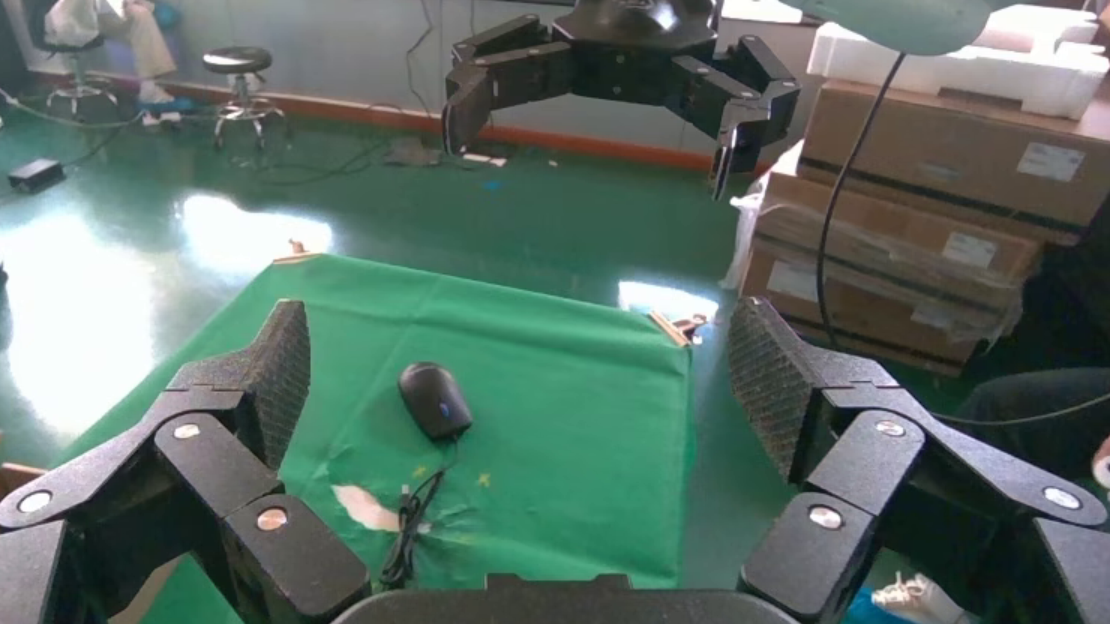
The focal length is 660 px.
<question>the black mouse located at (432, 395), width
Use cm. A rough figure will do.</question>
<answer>6</answer>
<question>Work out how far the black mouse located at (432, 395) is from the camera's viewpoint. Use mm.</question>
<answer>692</answer>
